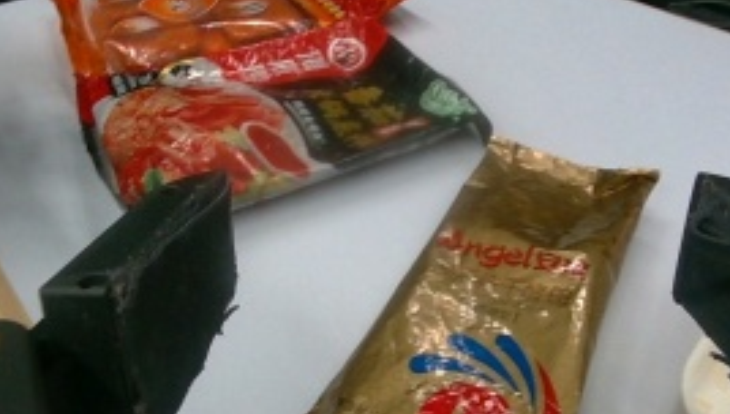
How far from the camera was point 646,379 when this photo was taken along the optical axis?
0.773 ft

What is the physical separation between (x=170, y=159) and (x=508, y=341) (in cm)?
18.0

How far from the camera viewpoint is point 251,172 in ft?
0.96

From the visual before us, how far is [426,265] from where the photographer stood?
0.26 meters

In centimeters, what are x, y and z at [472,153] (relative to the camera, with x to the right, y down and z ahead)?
(6.4, -3.2, 34.7)

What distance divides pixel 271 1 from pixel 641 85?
0.29 metres

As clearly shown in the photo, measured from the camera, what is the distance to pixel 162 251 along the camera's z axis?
0.237 feet

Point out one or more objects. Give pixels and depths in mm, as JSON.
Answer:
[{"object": "gold packet", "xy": [529, 221], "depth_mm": 267}]

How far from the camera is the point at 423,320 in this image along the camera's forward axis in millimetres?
236

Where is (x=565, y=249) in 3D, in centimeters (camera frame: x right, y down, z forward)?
(8.2, 1.7, 23.9)

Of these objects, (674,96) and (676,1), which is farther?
(676,1)

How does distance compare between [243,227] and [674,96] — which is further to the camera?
[674,96]

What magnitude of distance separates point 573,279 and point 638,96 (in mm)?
212

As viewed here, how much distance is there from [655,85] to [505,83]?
103 millimetres

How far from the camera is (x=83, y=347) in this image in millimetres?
65

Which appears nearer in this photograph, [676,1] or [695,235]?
[695,235]

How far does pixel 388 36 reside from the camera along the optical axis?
0.39 m

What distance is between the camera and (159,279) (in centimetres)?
7.2
